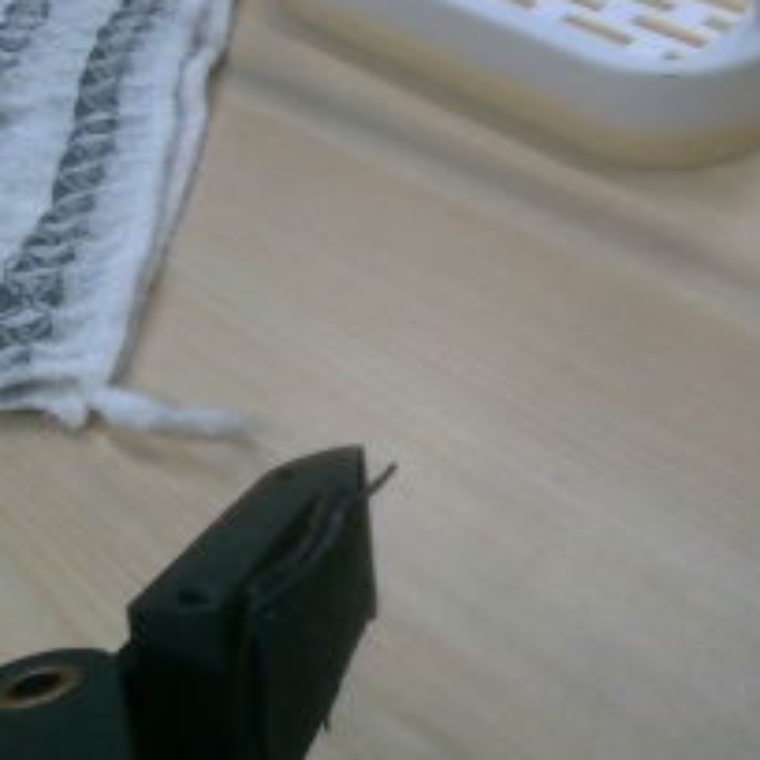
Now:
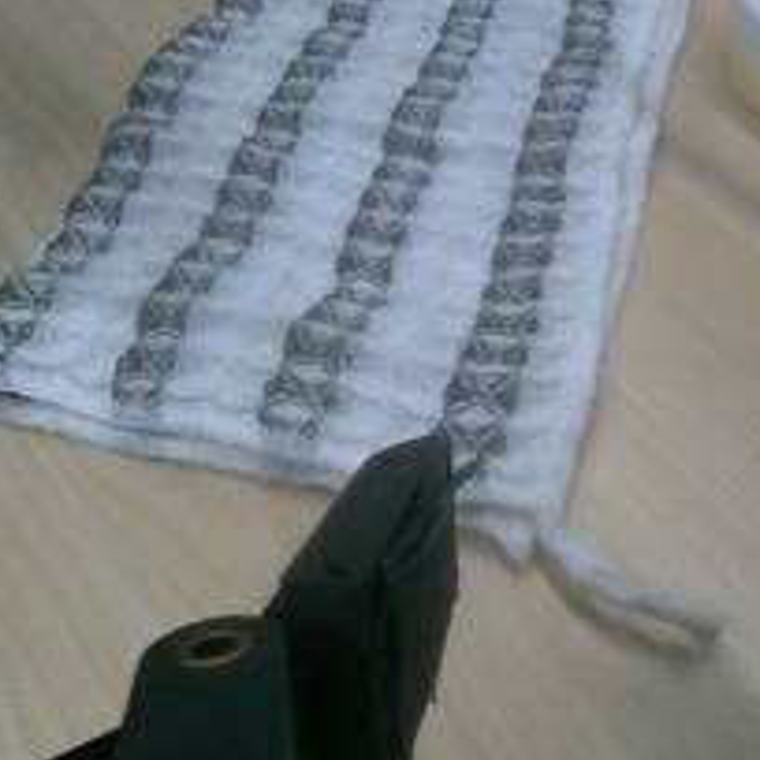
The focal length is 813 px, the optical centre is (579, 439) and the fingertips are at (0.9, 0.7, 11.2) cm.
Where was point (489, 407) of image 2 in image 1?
[38, 306]
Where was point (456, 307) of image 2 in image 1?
[14, 236]
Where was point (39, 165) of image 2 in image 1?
out of view
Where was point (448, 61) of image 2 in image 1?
[11, 36]
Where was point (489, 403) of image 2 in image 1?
[37, 303]
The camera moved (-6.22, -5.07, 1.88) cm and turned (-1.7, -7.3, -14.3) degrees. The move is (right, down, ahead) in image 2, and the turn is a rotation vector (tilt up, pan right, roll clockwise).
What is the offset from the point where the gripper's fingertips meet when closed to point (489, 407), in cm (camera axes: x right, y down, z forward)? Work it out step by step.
Same point in image 1: (38, 306)
Lens distortion: small
Corrected for the turn = (38, 306) rotated by (1.7, 7.3, 14.3) degrees = (220, 182)
Disparity in x = 220 - 489 = -269 px
Pixels from centre = 220 - 579 = -359 px
Depth = (focal length × move right - pixels from centre × move ahead) / disparity = (813 × (-6.22) - (-359) × 1.88) / (-269) = (-5056.86 - (-674.92)) / (-269) = -4381.94 / (-269) = 16.3 cm
Right of the camera = (x - centre x) × depth / focal length = (489 - 579) × 16.3 / 813 = -1.8 cm
Down from the camera = (y - centre y) × depth / focal length = (407 - 439) × 16.3 / 813 = -0.6 cm
Offset = (right, down, depth) - fingertips = (-1.8, -0.6, 16.3) - (0.9, 0.7, 11.2) = (-2.7, -1.3, 5.1) cm
Would the fingertips close on that exact spot? no
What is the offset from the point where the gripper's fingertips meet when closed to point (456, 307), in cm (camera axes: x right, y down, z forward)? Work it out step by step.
Same point in image 1: (14, 236)
Lens distortion: small
Corrected for the turn = (14, 236) rotated by (1.7, 7.3, 14.3) degrees = (215, 112)
Disparity in x = 215 - 456 = -241 px
Pixels from centre = 215 - 579 = -364 px
Depth = (focal length × move right - pixels from centre × move ahead) / disparity = (813 × (-6.22) - (-364) × 1.88) / (-241) = (-5056.86 - (-684.32)) / (-241) = -4372.54 / (-241) = 18.1 cm
Right of the camera = (x - centre x) × depth / focal length = (456 - 579) × 18.1 / 813 = -2.7 cm
Down from the camera = (y - centre y) × depth / focal length = (307 - 439) × 18.1 / 813 = -2.9 cm
Offset = (right, down, depth) - fingertips = (-2.7, -2.9, 18.1) - (0.9, 0.7, 11.2) = (-3.6, -3.6, 6.9) cm
Would the fingertips close on that exact spot? no
